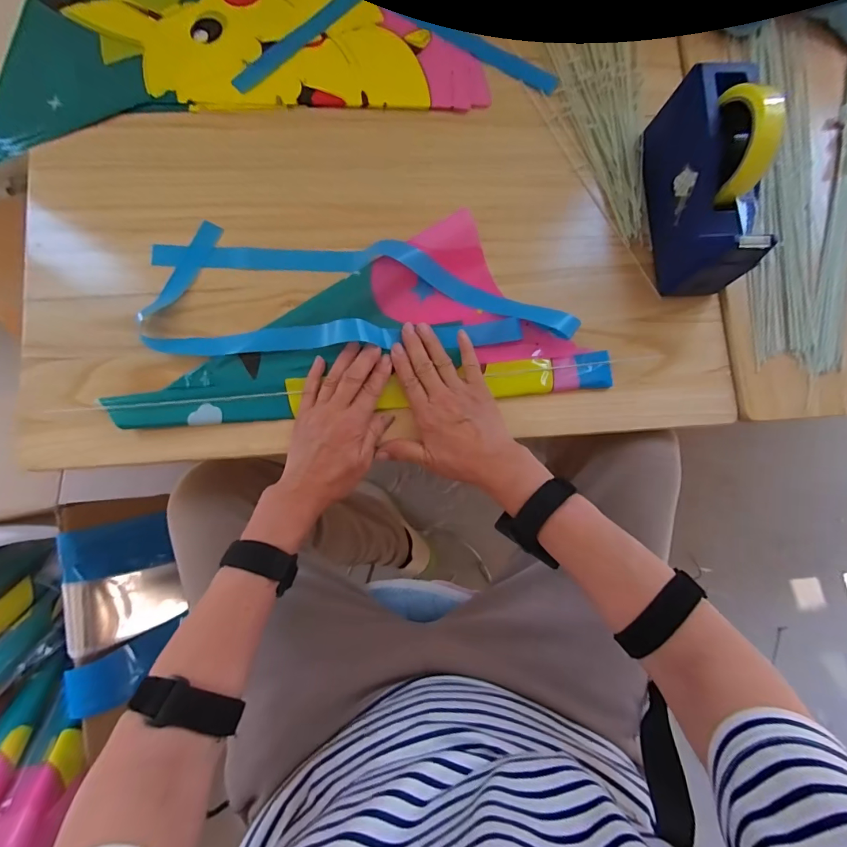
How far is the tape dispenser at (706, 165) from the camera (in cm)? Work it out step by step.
Opposite edges: (713, 63), (713, 294)
Real span ≈ 23.8 cm
Apparent span = 294 - 63 = 231 px
Focal length ≈ 410 px
Depth = focal length * real span / apparent span = 410 * 23.8 / 231 = 42.2 cm
